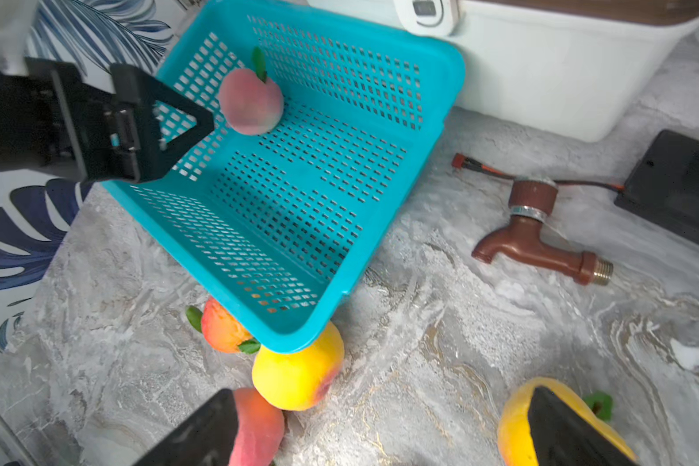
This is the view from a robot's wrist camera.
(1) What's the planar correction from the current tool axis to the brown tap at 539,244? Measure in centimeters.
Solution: Move the gripper 13.2 centimeters to the right and 3.3 centimeters down.
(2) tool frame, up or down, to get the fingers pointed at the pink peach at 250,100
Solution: You'd move up.
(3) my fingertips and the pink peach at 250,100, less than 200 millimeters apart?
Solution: No.
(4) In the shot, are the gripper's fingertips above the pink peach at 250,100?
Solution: No.
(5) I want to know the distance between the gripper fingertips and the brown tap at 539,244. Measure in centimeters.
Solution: That's about 21.6 centimeters.
